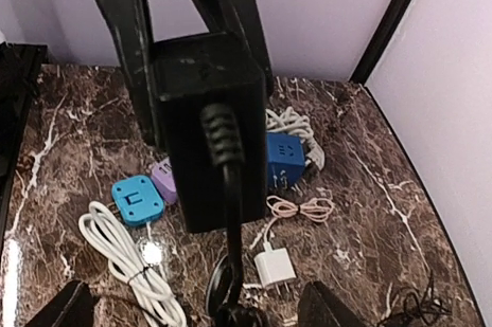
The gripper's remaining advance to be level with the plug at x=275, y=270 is 23.3 cm.
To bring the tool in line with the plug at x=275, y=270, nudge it right.
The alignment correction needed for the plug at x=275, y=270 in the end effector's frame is 9.7 cm to the right and 26.3 cm down.
